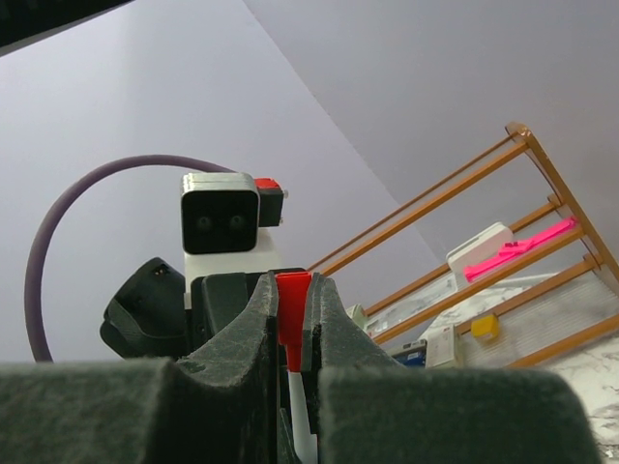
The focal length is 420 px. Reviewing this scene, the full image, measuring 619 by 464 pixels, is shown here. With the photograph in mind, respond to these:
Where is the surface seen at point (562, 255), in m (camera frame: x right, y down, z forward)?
(0.431, 0.040, 0.700)

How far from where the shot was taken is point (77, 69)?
32.69 inches

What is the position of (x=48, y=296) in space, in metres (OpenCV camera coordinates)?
(-0.431, 0.106, 0.697)

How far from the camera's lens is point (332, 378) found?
4.1cm

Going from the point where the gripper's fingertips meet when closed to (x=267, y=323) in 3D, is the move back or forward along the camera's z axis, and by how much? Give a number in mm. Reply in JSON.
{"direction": "back", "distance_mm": 50}

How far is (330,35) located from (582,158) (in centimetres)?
50.6

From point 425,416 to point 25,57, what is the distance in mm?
1002

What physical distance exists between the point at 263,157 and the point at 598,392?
71.7 centimetres

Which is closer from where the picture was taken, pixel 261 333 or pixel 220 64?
pixel 261 333

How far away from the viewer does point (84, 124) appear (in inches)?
32.09

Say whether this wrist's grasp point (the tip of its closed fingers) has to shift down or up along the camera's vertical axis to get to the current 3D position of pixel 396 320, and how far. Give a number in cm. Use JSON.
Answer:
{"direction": "down", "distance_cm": 12.1}

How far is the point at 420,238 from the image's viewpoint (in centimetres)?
101.3

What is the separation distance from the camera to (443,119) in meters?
0.747

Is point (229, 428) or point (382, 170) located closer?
point (229, 428)

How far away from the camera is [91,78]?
83.5 cm

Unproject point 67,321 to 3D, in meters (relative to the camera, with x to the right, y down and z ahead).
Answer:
(-0.400, 0.148, 0.696)

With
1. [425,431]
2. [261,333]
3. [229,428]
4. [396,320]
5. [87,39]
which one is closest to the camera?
[425,431]

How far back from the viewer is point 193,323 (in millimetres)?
208

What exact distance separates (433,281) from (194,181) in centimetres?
53.7

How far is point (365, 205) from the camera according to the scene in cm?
98.2

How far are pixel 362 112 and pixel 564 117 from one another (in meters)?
0.403

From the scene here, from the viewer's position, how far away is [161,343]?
27.7cm

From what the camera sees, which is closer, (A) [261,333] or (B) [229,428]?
(B) [229,428]

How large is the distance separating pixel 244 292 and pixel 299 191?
2.367ft

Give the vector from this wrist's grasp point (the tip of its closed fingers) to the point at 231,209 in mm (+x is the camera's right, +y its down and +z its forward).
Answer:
(-40, -32, 84)

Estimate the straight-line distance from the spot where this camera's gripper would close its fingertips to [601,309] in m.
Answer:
0.592

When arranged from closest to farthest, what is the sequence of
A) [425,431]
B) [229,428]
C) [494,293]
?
[425,431] < [229,428] < [494,293]
